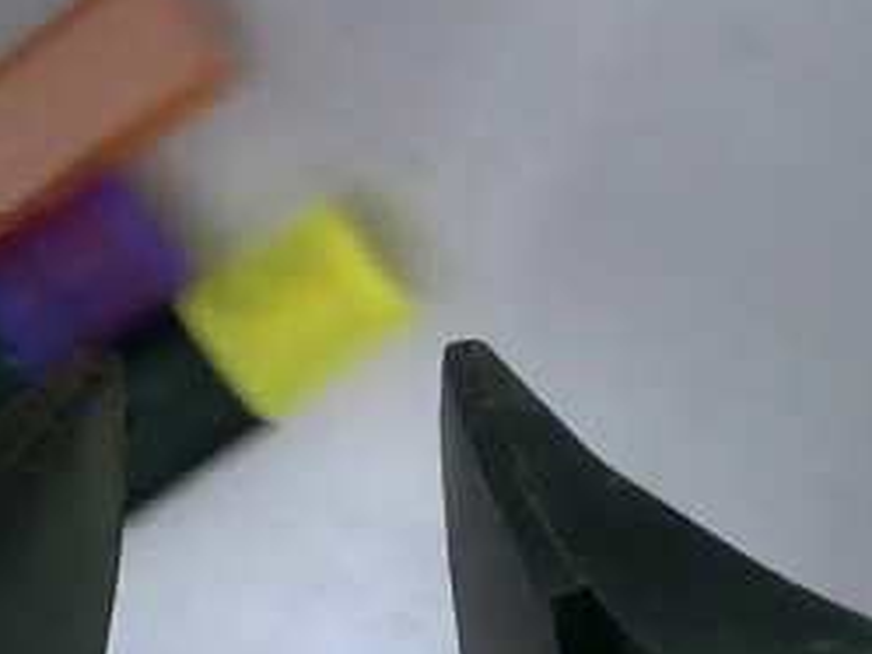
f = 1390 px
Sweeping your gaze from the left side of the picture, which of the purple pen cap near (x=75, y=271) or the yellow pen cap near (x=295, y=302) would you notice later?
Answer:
The yellow pen cap.
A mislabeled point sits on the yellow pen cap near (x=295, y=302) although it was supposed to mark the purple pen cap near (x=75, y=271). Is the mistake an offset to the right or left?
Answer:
Right.
